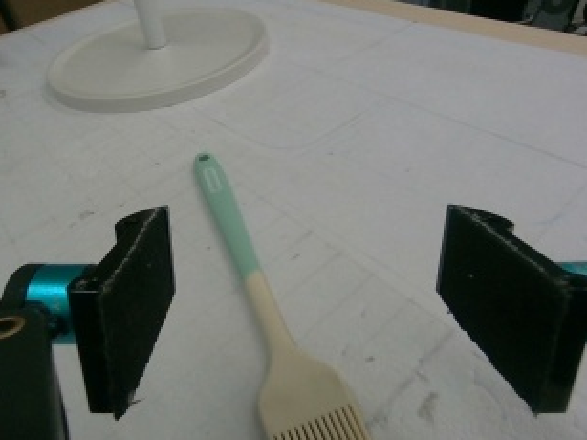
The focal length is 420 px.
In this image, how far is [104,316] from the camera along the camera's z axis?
6.6 cm

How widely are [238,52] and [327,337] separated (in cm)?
27.1

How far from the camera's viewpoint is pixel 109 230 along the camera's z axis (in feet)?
0.729

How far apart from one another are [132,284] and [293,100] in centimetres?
25.4

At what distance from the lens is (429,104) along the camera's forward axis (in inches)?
11.41

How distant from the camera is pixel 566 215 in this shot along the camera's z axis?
0.207m

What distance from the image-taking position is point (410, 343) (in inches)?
6.48

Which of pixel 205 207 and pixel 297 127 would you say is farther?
pixel 297 127

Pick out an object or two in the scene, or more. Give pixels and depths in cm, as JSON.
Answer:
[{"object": "mint-handled brush", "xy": [264, 312], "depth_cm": 17.6}]

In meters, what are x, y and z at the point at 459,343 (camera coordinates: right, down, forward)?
(0.063, 0.047, 0.164)

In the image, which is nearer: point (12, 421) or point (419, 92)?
point (12, 421)

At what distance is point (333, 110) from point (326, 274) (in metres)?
0.145

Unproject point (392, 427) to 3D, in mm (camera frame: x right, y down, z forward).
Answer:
(33, 70, 143)

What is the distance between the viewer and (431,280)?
18.5 cm

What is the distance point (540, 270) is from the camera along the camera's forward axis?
76mm

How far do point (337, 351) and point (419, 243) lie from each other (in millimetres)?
68

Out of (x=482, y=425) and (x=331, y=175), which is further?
(x=331, y=175)

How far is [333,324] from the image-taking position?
0.566 ft
